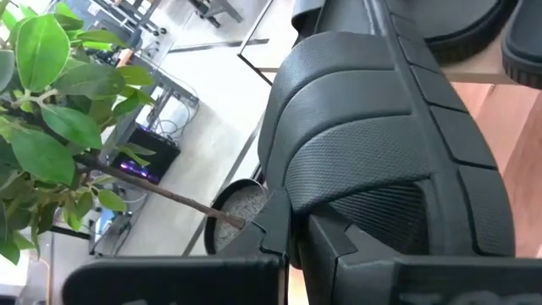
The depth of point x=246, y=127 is 221.8 cm.
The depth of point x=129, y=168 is 274.1 cm.
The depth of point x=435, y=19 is 20.1 cm.
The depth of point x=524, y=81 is 16.1 cm.
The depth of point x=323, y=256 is 6.8 cm.
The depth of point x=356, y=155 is 8.9 cm.
